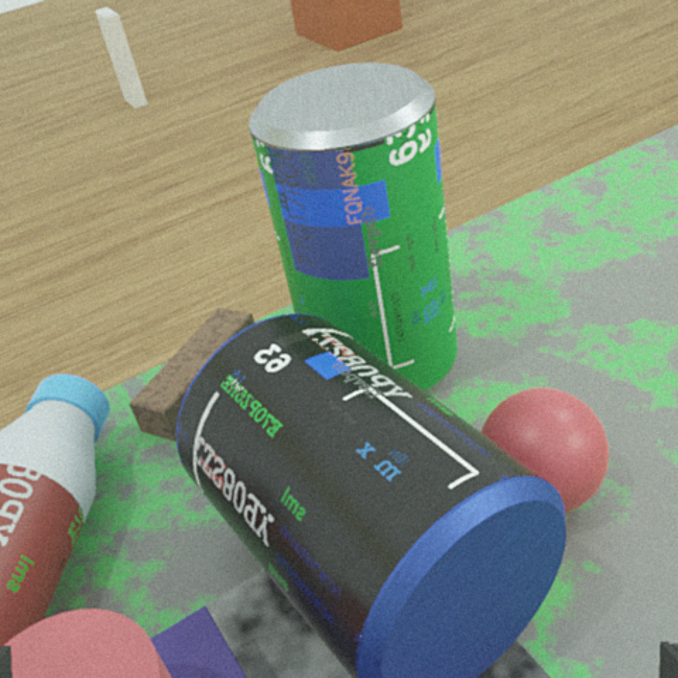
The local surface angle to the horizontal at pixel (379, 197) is 90 deg.
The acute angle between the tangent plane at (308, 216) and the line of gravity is 0 deg.
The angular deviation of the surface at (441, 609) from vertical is 0 deg.
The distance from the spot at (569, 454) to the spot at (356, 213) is 10.5 centimetres.
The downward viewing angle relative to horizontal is 38 deg.
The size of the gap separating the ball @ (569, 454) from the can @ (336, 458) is 0.6 centimetres.
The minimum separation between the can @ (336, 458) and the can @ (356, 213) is 0.9 centimetres.
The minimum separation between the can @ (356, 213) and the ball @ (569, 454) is 4.5 centimetres.
